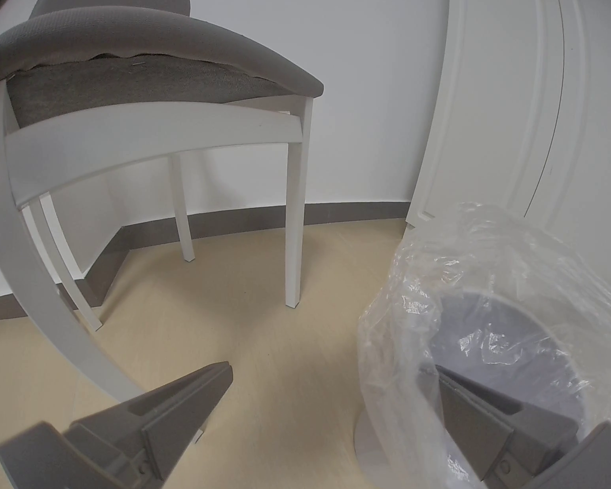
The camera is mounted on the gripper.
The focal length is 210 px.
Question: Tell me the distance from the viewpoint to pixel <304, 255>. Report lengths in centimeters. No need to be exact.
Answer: 67

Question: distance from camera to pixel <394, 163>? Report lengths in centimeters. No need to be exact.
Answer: 86

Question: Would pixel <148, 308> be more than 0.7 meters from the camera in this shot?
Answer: No.

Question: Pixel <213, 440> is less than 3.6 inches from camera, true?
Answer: No.

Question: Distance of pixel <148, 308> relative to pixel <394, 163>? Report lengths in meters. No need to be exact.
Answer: 1.05

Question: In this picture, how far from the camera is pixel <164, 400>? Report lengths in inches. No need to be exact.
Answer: 2

